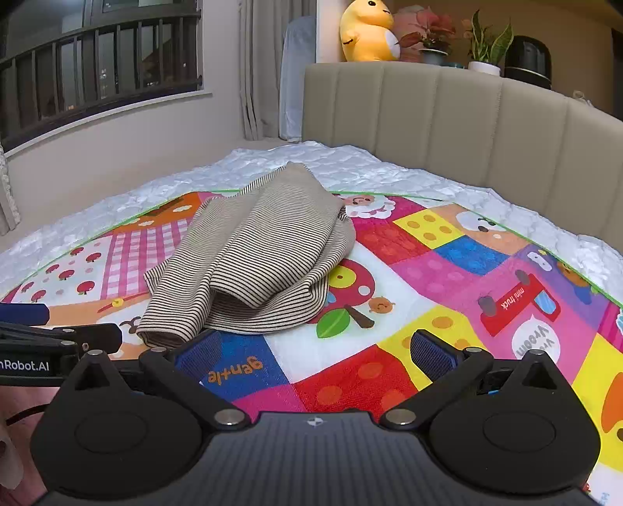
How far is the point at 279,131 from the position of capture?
1745 millimetres

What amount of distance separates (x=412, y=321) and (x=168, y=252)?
1.194 ft

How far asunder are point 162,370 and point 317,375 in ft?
0.657

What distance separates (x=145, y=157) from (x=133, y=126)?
203 mm

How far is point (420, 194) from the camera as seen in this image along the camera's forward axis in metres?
0.626

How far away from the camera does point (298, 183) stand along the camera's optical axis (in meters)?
0.442

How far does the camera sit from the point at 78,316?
0.269m

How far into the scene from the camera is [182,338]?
0.223 meters

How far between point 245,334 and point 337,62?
0.998m

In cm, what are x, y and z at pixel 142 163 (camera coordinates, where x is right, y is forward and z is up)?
(-99.7, 139.0, 57.5)

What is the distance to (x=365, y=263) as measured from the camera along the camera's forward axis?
39.0cm

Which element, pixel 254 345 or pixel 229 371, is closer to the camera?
pixel 229 371

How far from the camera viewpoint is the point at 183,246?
346 mm

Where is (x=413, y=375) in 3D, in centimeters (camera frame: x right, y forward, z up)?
(8.9, 24.1, -10.2)

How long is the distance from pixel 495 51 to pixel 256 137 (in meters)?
1.474

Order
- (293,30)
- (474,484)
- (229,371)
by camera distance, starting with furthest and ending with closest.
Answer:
(293,30), (229,371), (474,484)

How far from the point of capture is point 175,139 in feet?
4.834

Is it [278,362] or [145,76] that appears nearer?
[278,362]

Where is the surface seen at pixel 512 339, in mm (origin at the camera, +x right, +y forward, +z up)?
(223, 265, -87)

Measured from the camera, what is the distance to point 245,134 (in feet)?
5.755

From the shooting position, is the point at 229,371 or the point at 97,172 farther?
the point at 97,172

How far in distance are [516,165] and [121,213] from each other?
0.969 meters

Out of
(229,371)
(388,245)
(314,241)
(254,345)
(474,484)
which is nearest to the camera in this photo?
(474,484)
